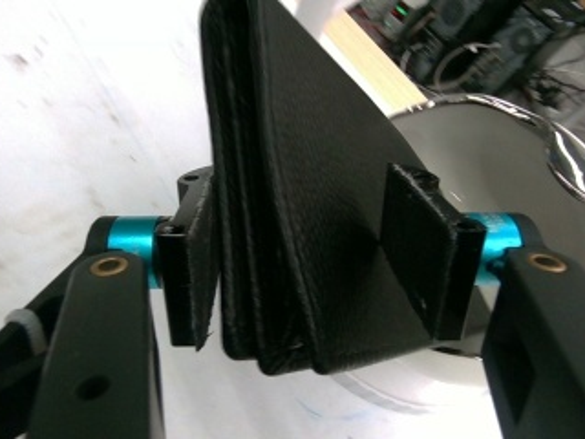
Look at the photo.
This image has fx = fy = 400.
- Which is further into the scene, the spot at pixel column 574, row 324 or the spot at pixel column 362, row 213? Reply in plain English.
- Seen from the camera, of the spot at pixel column 574, row 324 and the spot at pixel column 362, row 213 the further one is the spot at pixel column 362, row 213.
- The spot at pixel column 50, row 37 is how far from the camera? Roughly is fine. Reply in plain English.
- From the viewpoint of this photo, the spot at pixel column 50, row 37 is 27 cm away.
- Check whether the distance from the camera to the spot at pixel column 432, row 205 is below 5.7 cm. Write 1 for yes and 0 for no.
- 0
